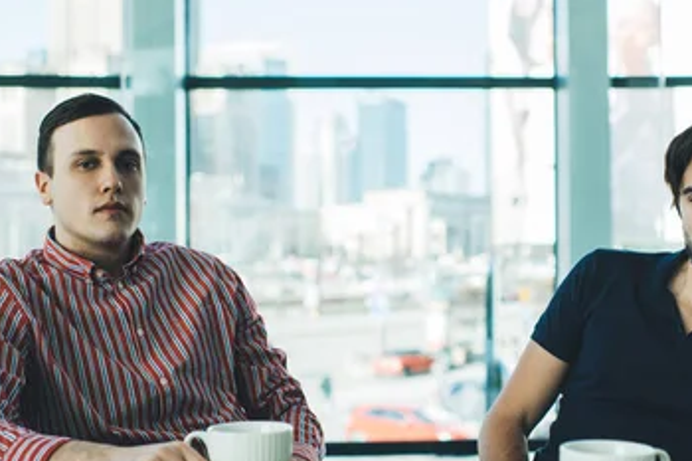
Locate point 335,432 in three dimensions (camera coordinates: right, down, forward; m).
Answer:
(-0.04, 0.72, 3.52)

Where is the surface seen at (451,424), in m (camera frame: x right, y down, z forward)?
(0.38, 0.69, 3.52)

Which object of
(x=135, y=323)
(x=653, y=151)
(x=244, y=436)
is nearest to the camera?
(x=244, y=436)

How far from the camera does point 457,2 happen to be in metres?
3.57

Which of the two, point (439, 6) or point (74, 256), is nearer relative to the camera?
point (74, 256)

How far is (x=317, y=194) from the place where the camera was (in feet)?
12.0

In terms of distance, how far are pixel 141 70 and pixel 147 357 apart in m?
1.84

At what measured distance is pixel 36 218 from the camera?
11.6 ft

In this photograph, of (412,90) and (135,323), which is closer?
(135,323)

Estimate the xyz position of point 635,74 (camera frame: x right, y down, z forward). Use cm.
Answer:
(101, -55, 345)

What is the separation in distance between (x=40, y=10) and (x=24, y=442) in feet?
8.25

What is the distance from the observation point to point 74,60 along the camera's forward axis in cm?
352

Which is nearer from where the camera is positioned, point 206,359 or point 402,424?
point 206,359

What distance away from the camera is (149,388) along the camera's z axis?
1.74 metres

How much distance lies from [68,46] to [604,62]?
184 cm

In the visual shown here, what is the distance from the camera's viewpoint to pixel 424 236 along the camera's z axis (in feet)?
11.9

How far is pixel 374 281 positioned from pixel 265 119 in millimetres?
702

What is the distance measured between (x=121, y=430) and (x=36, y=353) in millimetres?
192

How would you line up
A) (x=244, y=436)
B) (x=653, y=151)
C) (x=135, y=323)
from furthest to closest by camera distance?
(x=653, y=151) → (x=135, y=323) → (x=244, y=436)

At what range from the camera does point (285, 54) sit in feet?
11.7

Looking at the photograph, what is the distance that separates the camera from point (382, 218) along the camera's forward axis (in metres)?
3.65

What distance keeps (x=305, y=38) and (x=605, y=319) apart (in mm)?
2029

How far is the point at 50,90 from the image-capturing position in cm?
353
